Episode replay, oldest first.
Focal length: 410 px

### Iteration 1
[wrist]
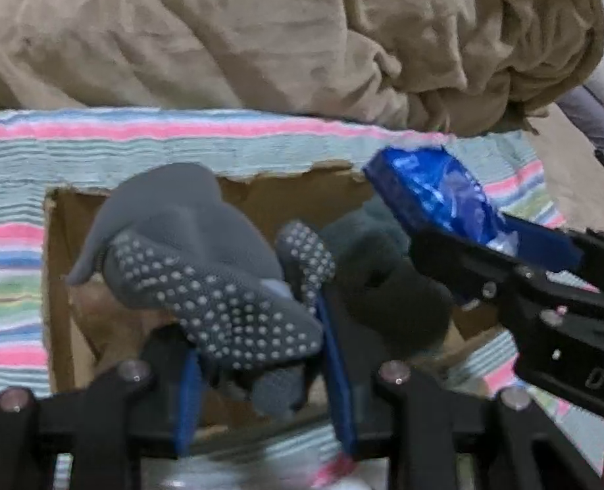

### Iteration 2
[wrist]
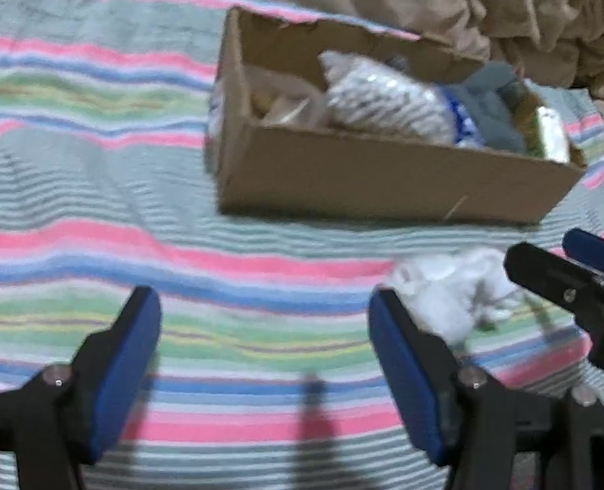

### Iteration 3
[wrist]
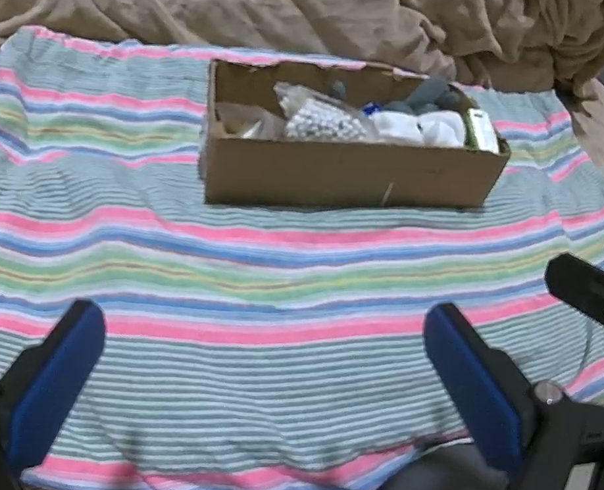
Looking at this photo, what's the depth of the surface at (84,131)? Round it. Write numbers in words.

Thirty-four centimetres.

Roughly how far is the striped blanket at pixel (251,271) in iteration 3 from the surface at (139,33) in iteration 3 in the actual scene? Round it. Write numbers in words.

Thirty-eight centimetres.

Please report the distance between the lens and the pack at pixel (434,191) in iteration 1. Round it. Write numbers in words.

Fifteen centimetres.

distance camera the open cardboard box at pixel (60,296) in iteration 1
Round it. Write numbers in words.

Sixteen centimetres.

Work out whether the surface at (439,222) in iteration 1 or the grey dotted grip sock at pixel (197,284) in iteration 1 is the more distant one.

The surface at (439,222) in iteration 1.

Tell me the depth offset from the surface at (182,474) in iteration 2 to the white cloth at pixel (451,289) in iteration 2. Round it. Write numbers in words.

Five centimetres.

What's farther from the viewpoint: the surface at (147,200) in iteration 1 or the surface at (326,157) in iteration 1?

The surface at (326,157) in iteration 1.

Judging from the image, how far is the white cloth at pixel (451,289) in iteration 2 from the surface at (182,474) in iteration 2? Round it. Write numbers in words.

Fourteen centimetres.

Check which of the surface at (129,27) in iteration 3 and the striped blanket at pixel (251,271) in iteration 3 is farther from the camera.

The surface at (129,27) in iteration 3.

